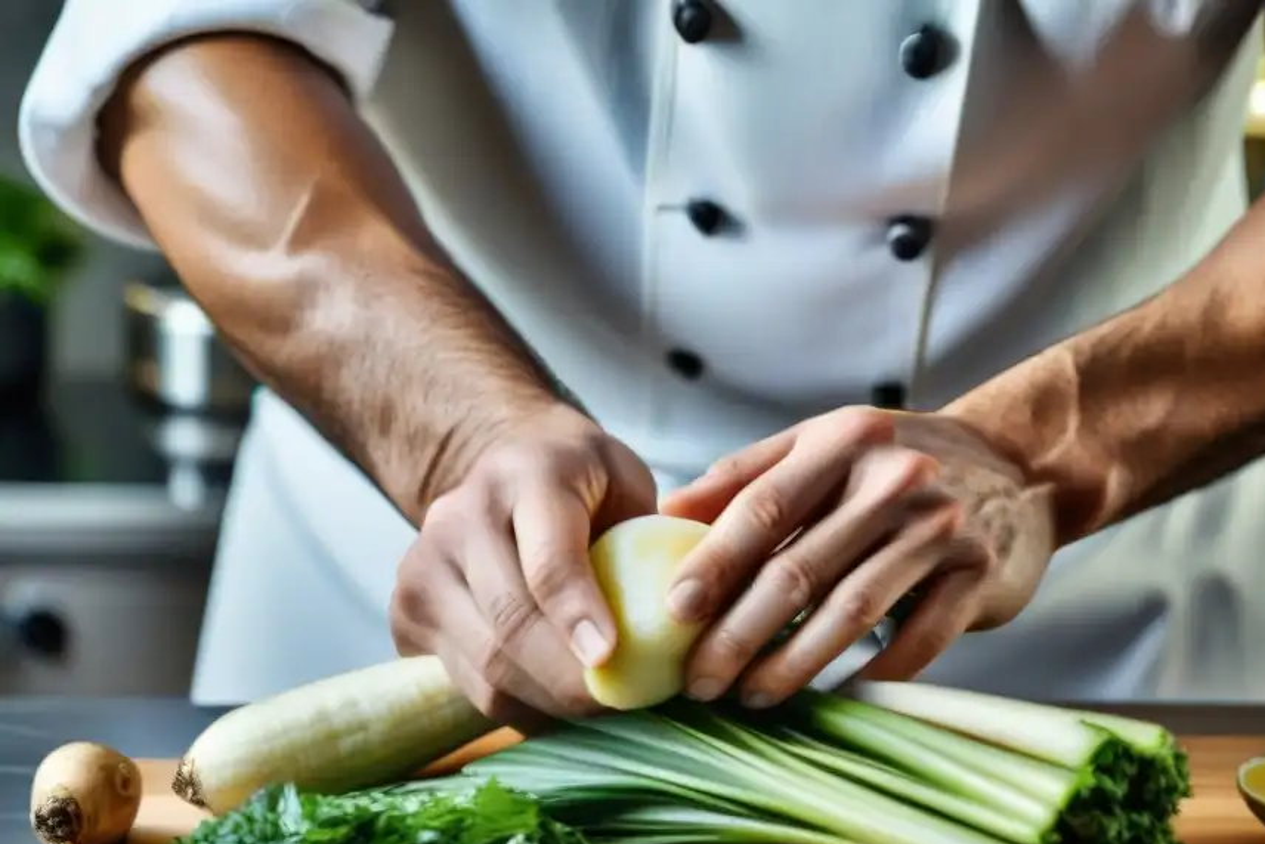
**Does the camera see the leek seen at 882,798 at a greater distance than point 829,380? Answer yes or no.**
no

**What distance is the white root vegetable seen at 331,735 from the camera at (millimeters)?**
1156 mm

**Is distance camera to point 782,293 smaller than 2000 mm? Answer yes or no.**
yes

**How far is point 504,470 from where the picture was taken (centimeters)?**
116 cm

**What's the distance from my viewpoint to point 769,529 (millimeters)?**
1139 mm

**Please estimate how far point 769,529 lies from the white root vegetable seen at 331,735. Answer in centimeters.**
16 cm

